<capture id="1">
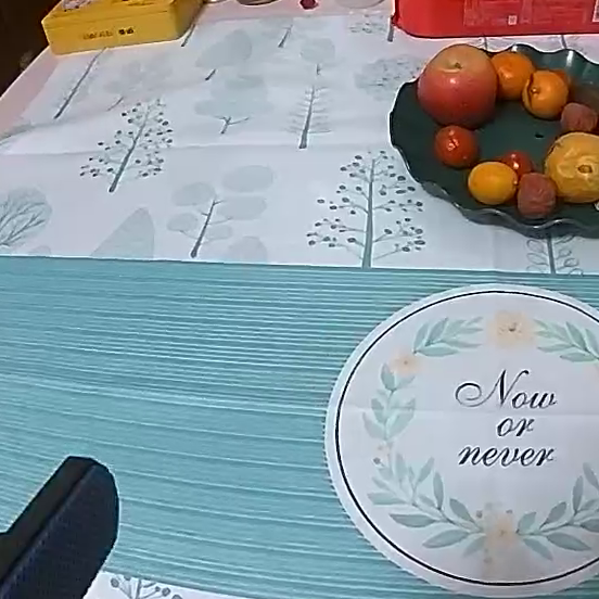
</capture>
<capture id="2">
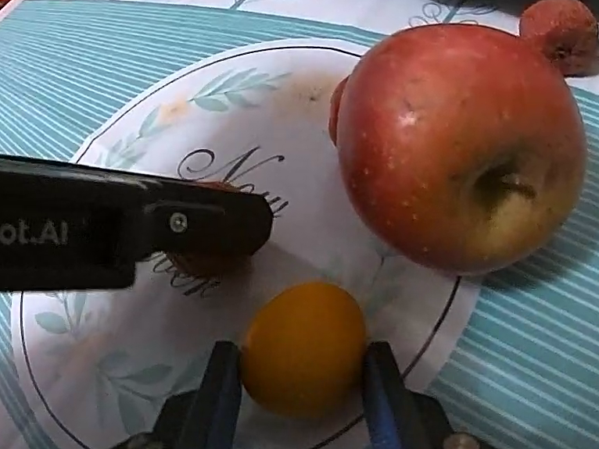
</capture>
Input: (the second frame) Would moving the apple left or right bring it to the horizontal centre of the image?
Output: left
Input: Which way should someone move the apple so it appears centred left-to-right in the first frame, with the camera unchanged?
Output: left
